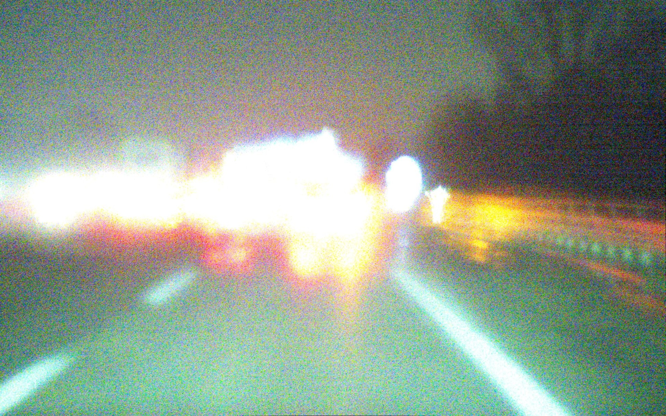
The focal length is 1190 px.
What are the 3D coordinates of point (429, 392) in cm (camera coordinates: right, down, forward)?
(76, 144, 915)

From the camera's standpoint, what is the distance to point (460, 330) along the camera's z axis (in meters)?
13.2

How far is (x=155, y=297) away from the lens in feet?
54.4

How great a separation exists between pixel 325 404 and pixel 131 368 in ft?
7.13

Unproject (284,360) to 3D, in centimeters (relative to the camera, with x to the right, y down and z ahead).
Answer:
(-43, 143, 1092)

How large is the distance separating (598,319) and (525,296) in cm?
287

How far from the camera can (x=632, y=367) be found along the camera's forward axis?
10763 mm

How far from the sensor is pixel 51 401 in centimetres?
856

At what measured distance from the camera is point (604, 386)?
958 centimetres

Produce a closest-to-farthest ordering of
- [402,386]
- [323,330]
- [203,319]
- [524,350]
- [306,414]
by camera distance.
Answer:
[306,414]
[402,386]
[524,350]
[323,330]
[203,319]

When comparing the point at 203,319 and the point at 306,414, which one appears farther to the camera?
the point at 203,319

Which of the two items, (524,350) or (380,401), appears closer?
(380,401)

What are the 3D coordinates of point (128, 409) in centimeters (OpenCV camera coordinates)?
(-142, 143, 832)

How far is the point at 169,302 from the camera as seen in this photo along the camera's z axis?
645 inches

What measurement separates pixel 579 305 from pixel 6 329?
304 inches

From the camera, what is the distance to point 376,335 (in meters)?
12.8

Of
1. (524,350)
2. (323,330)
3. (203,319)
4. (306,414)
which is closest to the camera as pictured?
(306,414)

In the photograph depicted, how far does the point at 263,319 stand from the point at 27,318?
2.77m

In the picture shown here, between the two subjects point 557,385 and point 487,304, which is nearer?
point 557,385

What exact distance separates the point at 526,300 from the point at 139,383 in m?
9.03

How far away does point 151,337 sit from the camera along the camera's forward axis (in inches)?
484

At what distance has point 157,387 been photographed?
9172 mm

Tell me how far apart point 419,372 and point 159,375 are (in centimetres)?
216
